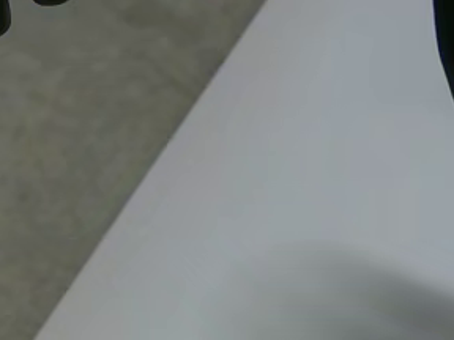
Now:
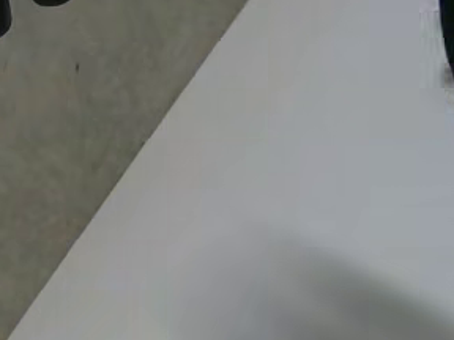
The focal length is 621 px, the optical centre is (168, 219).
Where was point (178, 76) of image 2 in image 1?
[115, 195]
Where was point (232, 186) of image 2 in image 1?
[134, 318]
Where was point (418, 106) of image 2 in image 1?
[257, 271]
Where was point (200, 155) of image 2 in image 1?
[120, 279]
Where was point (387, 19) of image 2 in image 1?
[254, 177]
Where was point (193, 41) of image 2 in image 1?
[127, 164]
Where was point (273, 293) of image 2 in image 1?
out of view
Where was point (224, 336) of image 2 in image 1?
out of view
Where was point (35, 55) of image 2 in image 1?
out of view
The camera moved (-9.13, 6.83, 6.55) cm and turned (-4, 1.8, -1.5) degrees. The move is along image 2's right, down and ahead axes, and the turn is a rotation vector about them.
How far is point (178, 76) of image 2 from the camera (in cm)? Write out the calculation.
Same point in image 1: (115, 195)
Lens distortion: small
Without the rotation = (115, 195) rotated by (4, -1.8, 1.5) degrees = (96, 150)
Disparity in x = 96 - 178 = -82 px
Pixels from centre = 96 - 168 = -72 px
Depth = (focal length * move right - pixels from centre * move ahead) / disparity = (621 * (-9.13) - (-72) * 6.55) / (-82) = (-5669.73 - (-471.6)) / (-82) = -5198.13 / (-82) = 63.4 cm
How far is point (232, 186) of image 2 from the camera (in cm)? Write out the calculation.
Same point in image 1: (134, 318)
Lens distortion: small
Without the rotation = (134, 318) rotated by (4, -1.8, 1.5) degrees = (113, 273)
Disparity in x = 113 - 232 = -119 px
Pixels from centre = 113 - 168 = -55 px
Depth = (focal length * move right - pixels from centre * move ahead) / disparity = (621 * (-9.13) - (-55) * 6.55) / (-119) = (-5669.73 - (-360.25)) / (-119) = -5309.48 / (-119) = 44.6 cm
